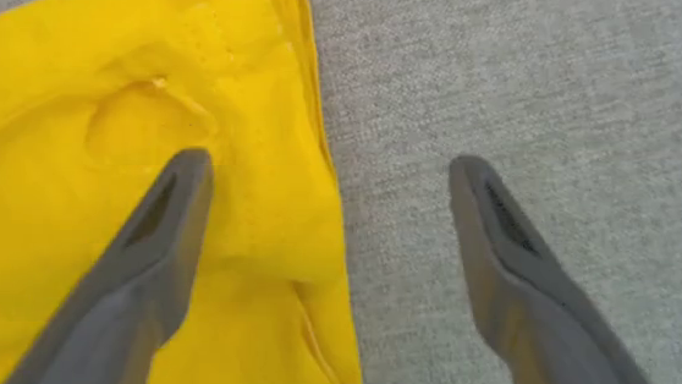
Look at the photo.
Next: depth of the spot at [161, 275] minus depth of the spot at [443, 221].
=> -4.2 centimeters
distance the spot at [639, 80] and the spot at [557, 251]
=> 3.6 centimeters
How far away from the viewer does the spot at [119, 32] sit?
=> 11.9 centimeters
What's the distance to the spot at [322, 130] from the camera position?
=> 12.0 centimeters
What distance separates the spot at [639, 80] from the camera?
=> 11.7 centimeters
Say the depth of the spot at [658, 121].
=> 11.6 centimeters
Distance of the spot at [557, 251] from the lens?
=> 12.0 centimeters
